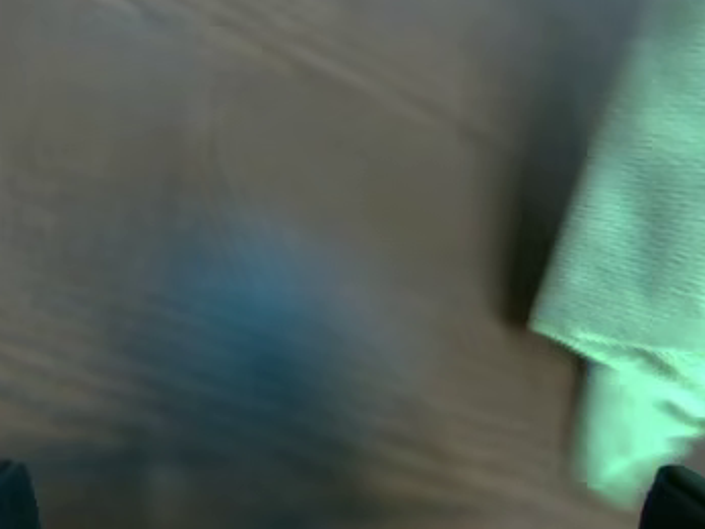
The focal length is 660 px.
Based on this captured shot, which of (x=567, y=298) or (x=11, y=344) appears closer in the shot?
(x=11, y=344)

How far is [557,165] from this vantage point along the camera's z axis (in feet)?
1.17

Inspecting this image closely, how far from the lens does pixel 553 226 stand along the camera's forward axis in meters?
0.33

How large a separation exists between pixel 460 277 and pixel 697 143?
0.11 m

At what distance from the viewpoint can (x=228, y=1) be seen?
0.31 metres

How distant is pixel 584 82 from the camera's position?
0.41 metres

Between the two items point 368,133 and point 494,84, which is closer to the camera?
point 368,133

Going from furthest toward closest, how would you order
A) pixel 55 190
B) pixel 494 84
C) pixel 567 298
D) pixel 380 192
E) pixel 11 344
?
1. pixel 494 84
2. pixel 380 192
3. pixel 567 298
4. pixel 55 190
5. pixel 11 344

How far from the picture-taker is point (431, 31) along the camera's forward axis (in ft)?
1.22

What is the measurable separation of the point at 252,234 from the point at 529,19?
0.27m

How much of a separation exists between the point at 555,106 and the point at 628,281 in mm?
178

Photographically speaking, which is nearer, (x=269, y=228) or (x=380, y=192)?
(x=269, y=228)

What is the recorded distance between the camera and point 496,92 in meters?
0.37

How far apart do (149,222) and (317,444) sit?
0.10 m

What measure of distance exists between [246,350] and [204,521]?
5.8cm

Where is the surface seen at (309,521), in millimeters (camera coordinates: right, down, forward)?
(-14, 82, 210)

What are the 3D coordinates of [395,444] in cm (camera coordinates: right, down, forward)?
(1.5, 6.4, 23.6)

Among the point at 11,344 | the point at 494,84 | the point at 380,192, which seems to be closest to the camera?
the point at 11,344

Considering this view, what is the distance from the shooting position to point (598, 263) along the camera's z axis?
0.24 m

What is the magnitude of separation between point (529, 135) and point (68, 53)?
0.23 meters

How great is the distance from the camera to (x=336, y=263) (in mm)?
264

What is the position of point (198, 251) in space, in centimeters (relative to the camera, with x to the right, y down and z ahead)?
(-5.7, -0.5, 24.1)

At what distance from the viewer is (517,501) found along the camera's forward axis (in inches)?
9.66
